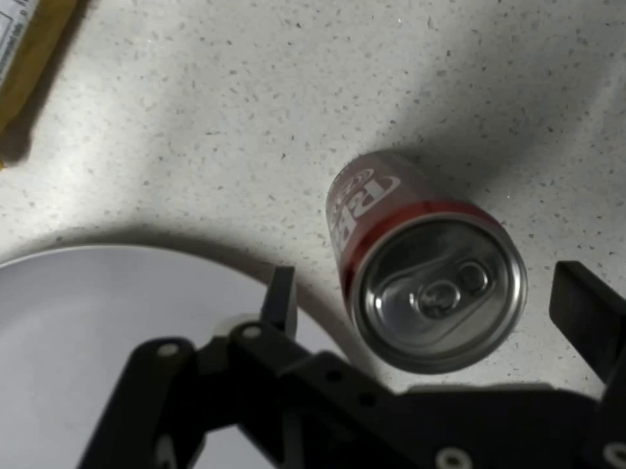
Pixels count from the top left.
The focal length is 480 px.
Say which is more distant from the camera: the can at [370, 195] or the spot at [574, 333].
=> can at [370, 195]
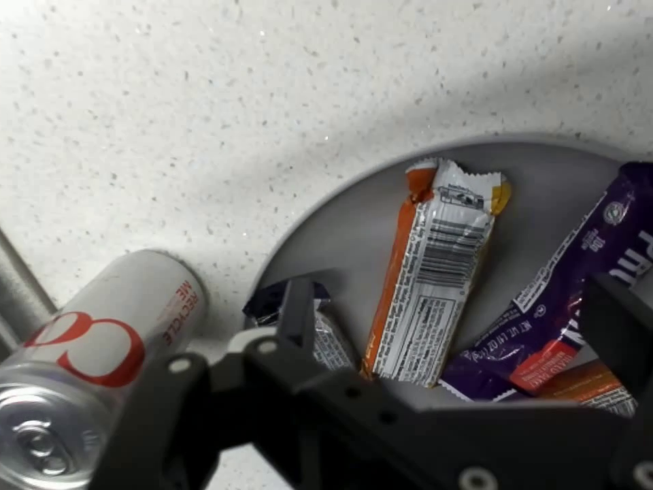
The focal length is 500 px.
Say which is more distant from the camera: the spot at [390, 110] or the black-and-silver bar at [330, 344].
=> black-and-silver bar at [330, 344]
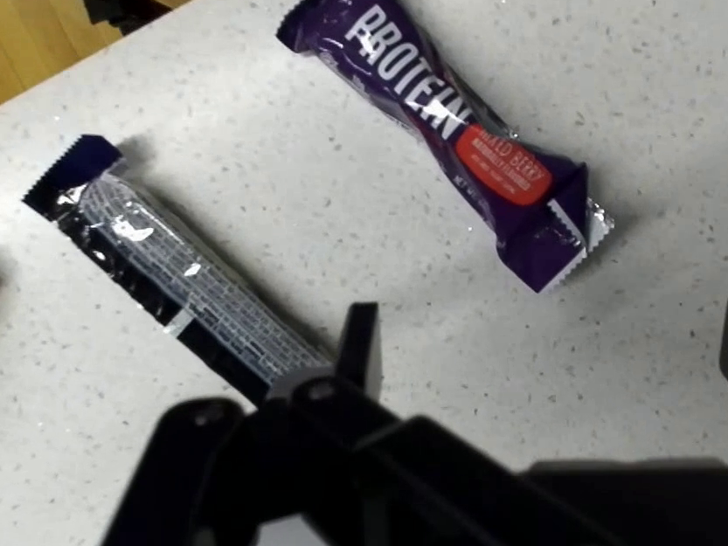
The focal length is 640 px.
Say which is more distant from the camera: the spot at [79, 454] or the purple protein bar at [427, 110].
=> spot at [79, 454]
